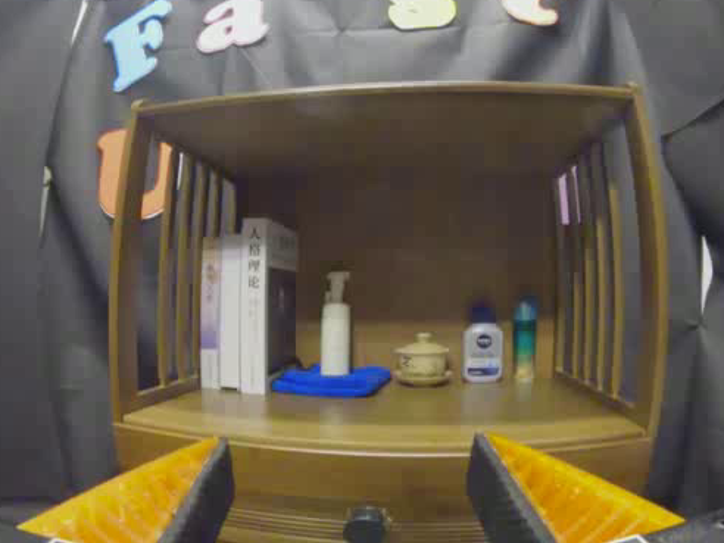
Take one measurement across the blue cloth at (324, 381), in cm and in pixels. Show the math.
True span ≈ 15.9 cm
Edges: (274, 381), (387, 381)
Span in the image = 387 - 274 = 113 px
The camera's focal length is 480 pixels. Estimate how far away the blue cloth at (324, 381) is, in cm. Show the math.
Depth = focal length · true span / span in the image = 480 · 15.9 / 113 = 67.5 cm
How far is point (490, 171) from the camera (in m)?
0.719
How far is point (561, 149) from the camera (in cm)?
59.9
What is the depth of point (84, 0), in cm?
125.2
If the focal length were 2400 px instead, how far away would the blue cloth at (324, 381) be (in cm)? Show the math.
Depth = focal length · true span / span in the image = 2400 · 15.9 / 113 = 337.7 cm
